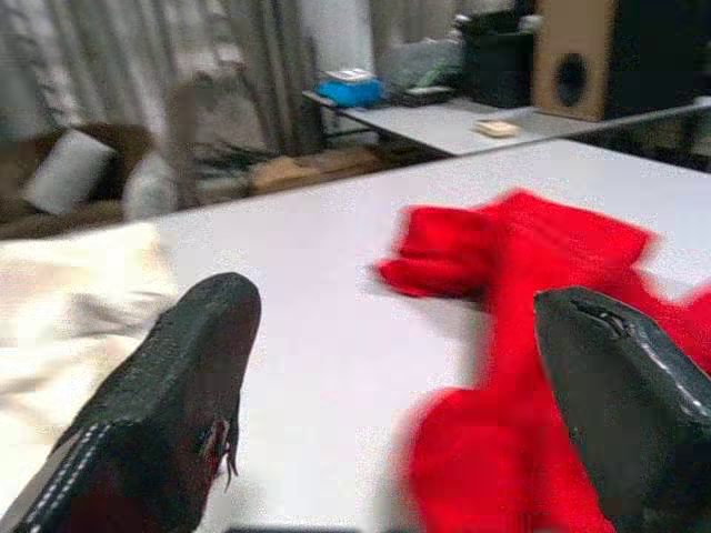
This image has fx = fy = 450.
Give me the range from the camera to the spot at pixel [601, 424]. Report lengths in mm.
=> The camera is 75 mm from the spot at pixel [601, 424].
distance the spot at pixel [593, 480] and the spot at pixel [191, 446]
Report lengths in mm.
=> Approximately 66 mm.
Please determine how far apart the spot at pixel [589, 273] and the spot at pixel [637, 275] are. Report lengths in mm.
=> Just about 54 mm.
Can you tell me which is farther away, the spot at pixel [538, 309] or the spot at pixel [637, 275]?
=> The spot at pixel [637, 275] is deeper.
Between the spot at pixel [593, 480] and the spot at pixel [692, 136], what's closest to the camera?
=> The spot at pixel [593, 480] sits closer.
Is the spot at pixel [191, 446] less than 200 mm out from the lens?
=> yes
